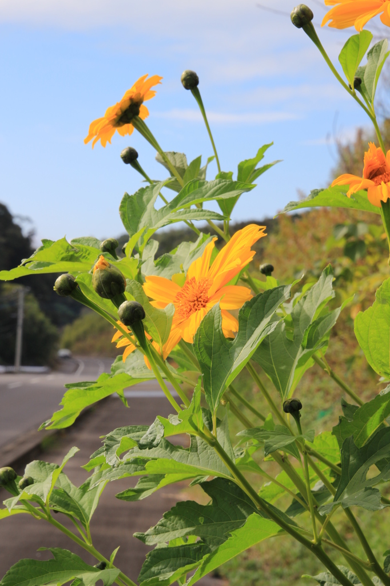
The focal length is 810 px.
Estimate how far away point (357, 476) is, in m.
0.493
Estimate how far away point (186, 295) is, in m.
0.545
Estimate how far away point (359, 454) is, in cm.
49.9
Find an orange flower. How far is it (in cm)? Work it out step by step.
Position in the image: (202, 290)
Edges: (124, 360), (265, 234)
Size in the image = √((265 - 124)² + (360 - 234)²) = 189 px
Physical size ≈ 12.3 cm
Distance from the camera = focal length × physical size / size in the image = 810 × 12.3 / 189 = 52.7 cm
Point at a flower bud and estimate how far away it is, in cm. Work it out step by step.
Position in the image: (107, 279)
Edges: (98, 260), (115, 296)
Size in the image = √((115 - 98)² + (296 - 260)²) = 40 px
Physical size ≈ 2.3 cm
Distance from the camera = focal length × physical size / size in the image = 810 × 2.3 / 40 = 46.6 cm
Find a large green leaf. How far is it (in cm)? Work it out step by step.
Position in the image: (298, 337)
Edges: (273, 381), (333, 271)
Size in the image = √((333 - 273)² + (381 - 271)²) = 125 px
Physical size ≈ 8.3 cm
Distance from the camera = focal length × physical size / size in the image = 810 × 8.3 / 125 = 53.8 cm
